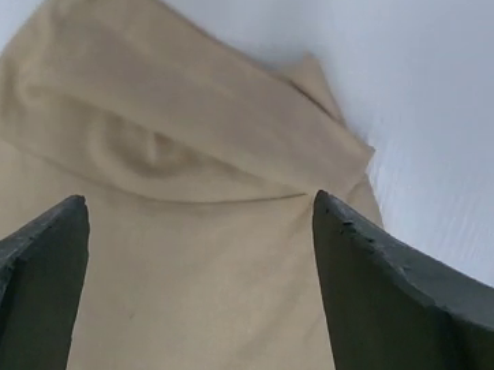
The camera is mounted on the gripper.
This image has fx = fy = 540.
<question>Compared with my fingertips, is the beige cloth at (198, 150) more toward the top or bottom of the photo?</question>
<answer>The beige cloth at (198, 150) is closer to the top edge than the fingertips.</answer>
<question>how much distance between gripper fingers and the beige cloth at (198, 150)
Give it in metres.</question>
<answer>Close to 0.128 m.</answer>
